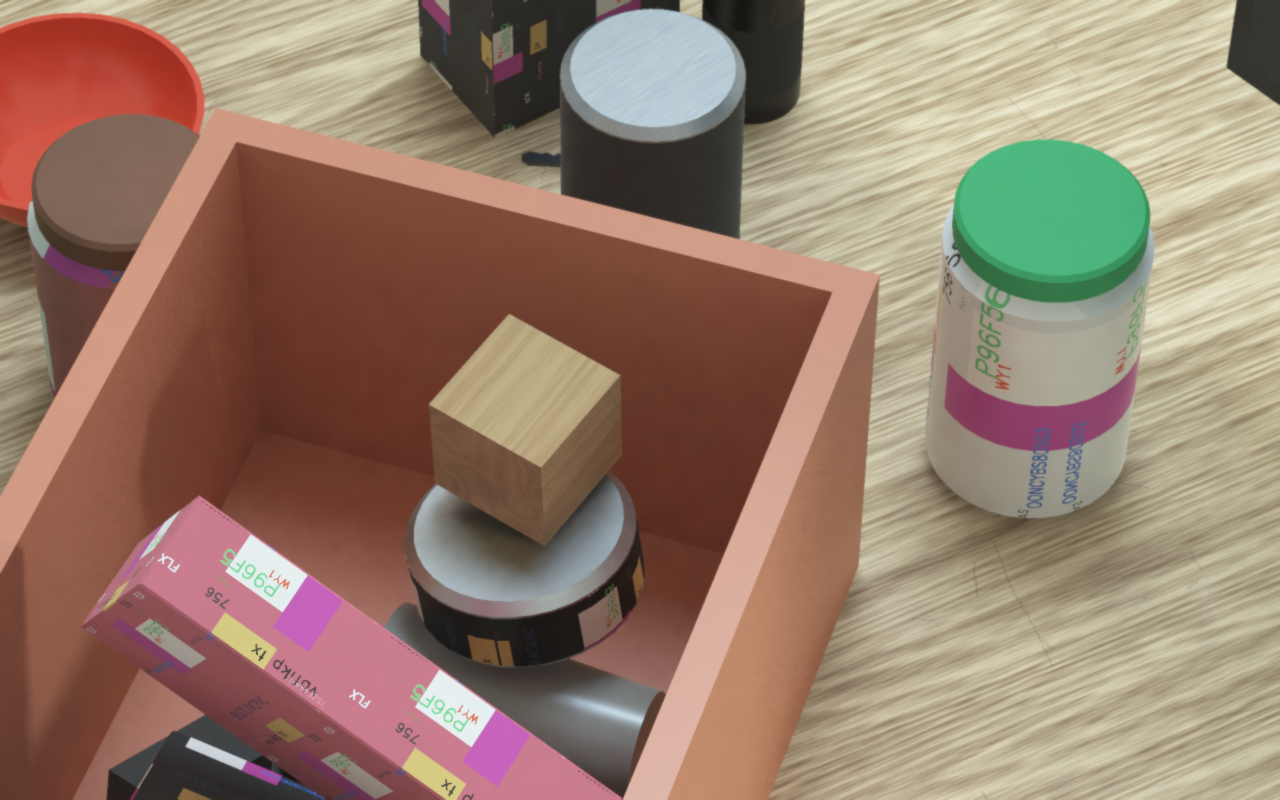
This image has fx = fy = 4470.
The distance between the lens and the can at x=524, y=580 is 1.6m.
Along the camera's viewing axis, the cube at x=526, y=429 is 1.6m out.
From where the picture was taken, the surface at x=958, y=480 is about 1.8m away.
